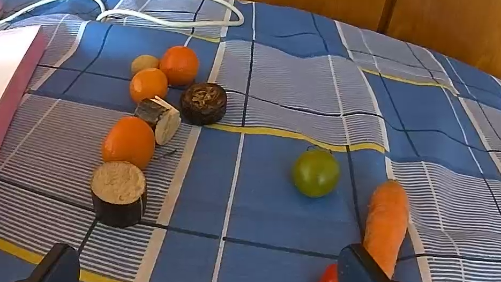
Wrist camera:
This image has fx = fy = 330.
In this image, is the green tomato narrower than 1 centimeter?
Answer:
no
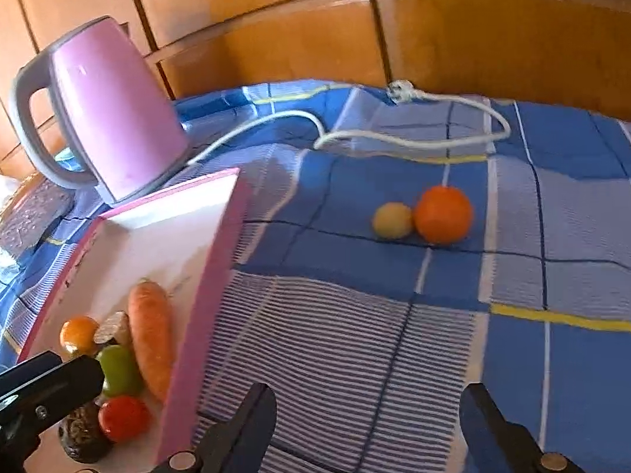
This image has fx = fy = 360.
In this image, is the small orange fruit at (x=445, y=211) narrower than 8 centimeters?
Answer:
yes
